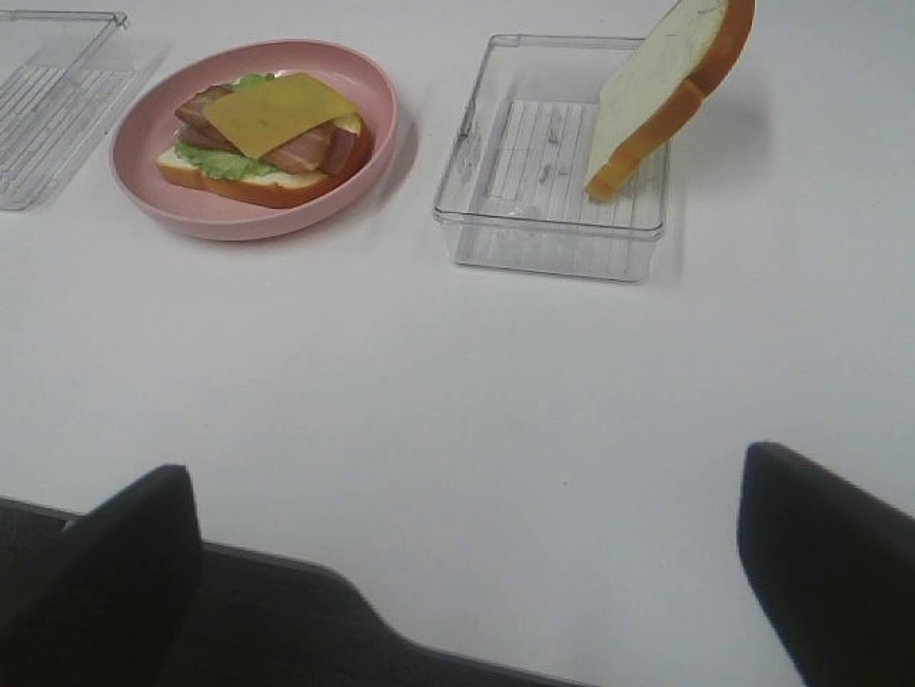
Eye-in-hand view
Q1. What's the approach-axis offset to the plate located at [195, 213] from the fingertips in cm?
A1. The plate lies ahead of the gripper tips, along the gripper axis, by 38.8 cm.

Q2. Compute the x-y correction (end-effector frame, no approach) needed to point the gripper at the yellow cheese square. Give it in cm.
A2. To line the gripper up with the yellow cheese square, it should move 12.9 cm left and 2.3 cm up.

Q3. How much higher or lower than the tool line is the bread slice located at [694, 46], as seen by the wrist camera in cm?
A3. For the arm to point straight at the bread slice located at [694, 46], its up/down shift in the gripper's own frame is 7.0 cm up.

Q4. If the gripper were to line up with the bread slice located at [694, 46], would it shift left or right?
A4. To grasp the bread slice located at [694, 46], the jaws have to slide right.

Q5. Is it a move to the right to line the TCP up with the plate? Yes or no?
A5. No

